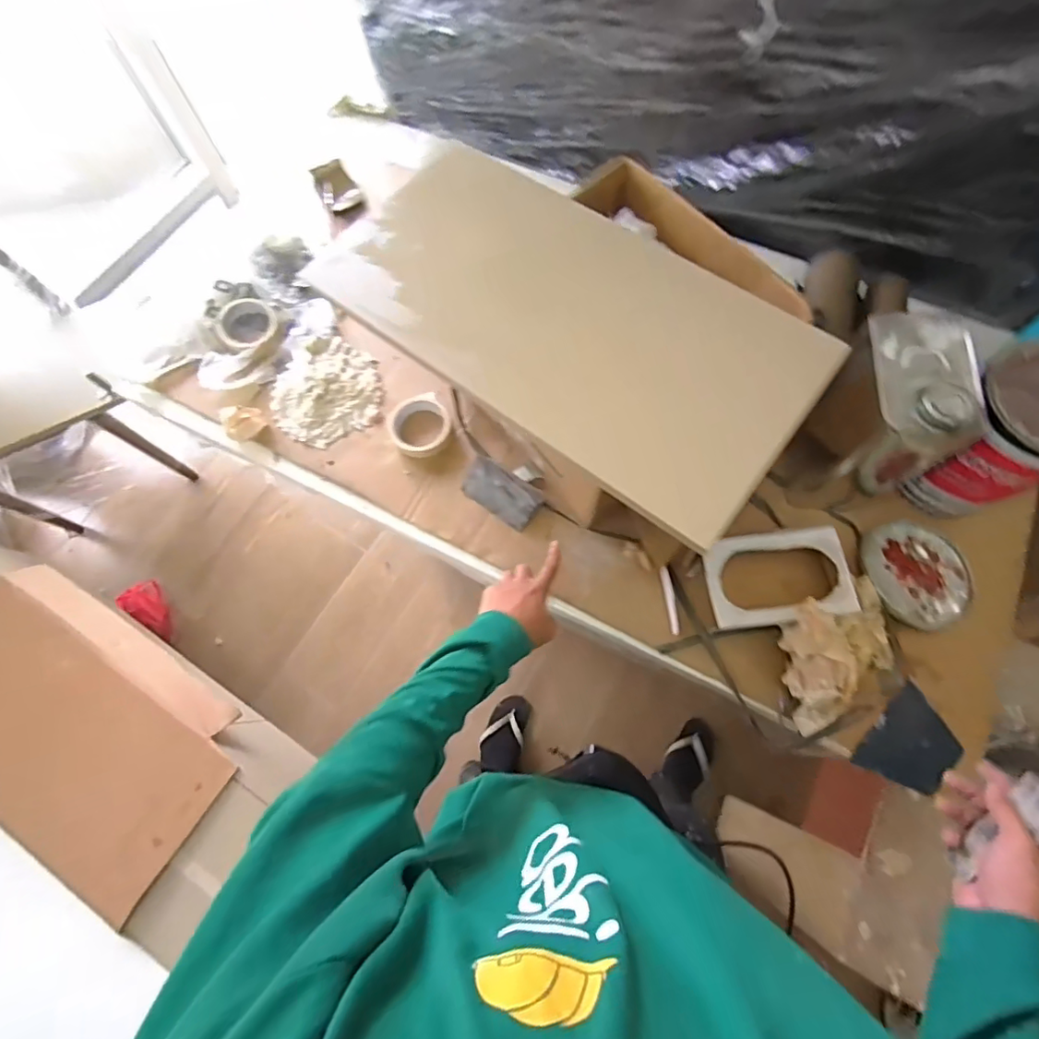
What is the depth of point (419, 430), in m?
0.825
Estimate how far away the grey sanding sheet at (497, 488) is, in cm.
78.8
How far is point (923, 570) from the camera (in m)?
0.734
